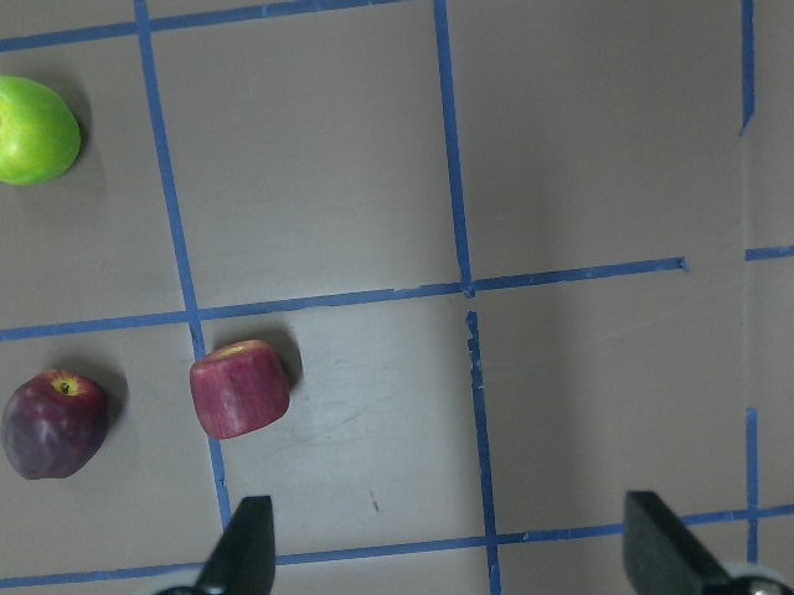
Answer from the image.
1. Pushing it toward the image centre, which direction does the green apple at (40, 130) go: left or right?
right
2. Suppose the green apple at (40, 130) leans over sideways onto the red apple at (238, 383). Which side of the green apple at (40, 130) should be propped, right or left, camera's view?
right
